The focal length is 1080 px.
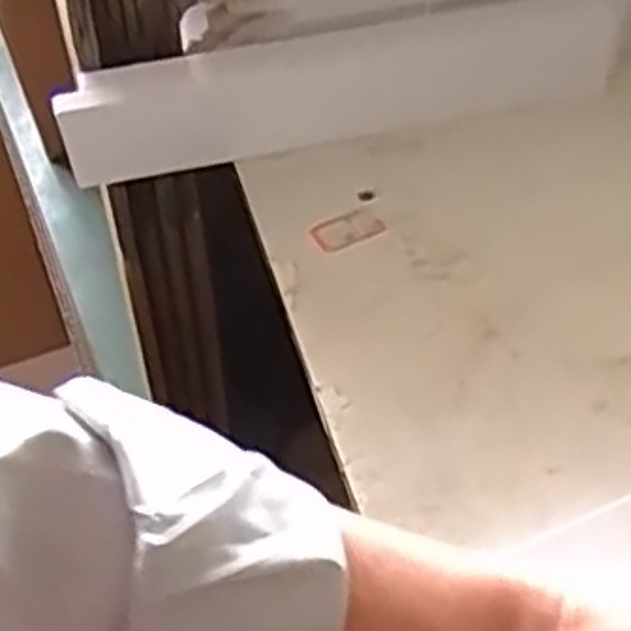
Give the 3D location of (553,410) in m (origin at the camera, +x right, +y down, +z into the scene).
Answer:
(0.105, 0.042, 0.469)

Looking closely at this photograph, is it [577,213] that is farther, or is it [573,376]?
[577,213]

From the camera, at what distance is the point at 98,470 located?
29.8cm

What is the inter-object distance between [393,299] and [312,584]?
0.854ft

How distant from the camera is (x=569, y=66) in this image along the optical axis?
0.615 meters

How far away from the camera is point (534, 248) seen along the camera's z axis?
1.747 ft

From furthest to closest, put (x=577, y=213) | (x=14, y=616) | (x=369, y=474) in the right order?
(x=577, y=213)
(x=369, y=474)
(x=14, y=616)

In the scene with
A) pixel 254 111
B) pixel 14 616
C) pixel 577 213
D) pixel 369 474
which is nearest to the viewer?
pixel 14 616

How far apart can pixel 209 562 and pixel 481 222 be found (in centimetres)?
31.9

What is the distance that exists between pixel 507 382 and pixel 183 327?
32.6cm

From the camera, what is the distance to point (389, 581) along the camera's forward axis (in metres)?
0.294

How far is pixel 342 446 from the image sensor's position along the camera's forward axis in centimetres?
47.1

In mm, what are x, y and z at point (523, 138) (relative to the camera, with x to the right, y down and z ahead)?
(114, -98, 591)

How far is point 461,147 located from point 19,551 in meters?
0.385

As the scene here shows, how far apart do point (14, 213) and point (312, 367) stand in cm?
68.5

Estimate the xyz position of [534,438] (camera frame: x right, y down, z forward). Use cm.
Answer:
(9.5, 5.4, 46.2)

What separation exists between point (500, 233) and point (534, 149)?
0.216ft

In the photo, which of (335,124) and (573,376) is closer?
(573,376)

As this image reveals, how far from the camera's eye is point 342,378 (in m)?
0.495

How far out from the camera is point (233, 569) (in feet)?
0.923

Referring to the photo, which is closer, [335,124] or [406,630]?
[406,630]

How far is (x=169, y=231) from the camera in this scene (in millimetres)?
696

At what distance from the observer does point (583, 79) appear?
61.2 centimetres
